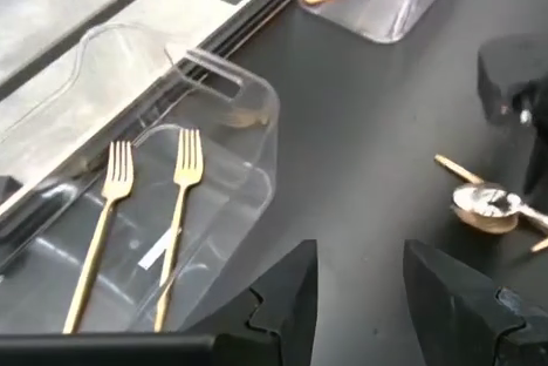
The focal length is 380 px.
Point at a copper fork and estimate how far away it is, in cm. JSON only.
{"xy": [118, 180], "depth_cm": 33.5}
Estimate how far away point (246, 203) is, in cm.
33.6
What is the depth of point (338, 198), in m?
0.34
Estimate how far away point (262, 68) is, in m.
0.42
